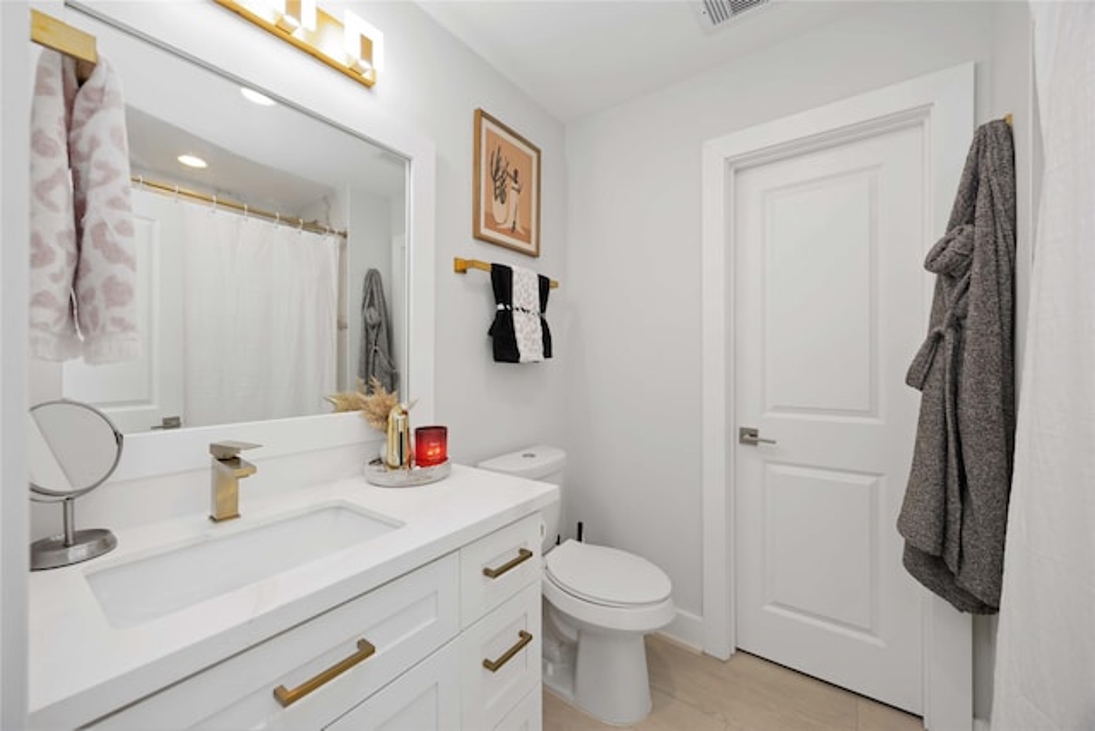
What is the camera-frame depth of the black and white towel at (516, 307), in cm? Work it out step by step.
Edges: (518, 266), (518, 364)
Physical span across the line of sight ≈ 39.2 cm
Span in pixels = 364 - 266 = 98 px
Focal length ≈ 450 px
Depth = focal length * physical span / span in pixels = 450 * 39.2 / 98 = 180.0 cm
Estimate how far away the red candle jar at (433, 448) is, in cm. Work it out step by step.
Edges: (430, 425), (430, 467)
Physical span across the line of sight ≈ 12.2 cm
Span in pixels = 467 - 425 = 42 px
Depth = focal length * physical span / span in pixels = 450 * 12.2 / 42 = 130.7 cm
